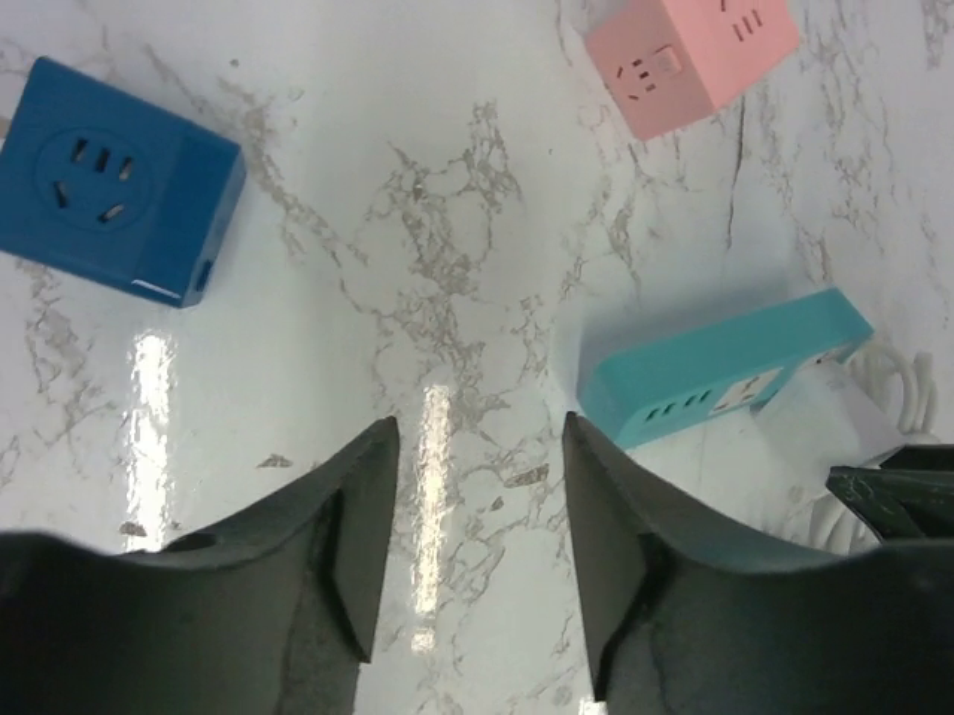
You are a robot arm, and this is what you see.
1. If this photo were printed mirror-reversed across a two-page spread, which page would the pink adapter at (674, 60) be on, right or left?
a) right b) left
b) left
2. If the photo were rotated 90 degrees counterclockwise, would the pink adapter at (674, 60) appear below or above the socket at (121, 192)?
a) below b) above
b) above
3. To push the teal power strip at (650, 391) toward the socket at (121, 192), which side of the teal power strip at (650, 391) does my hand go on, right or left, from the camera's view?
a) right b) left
a) right
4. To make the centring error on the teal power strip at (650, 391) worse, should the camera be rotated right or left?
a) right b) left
b) left
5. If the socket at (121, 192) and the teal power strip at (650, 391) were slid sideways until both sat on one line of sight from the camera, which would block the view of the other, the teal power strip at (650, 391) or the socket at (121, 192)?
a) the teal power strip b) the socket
b) the socket
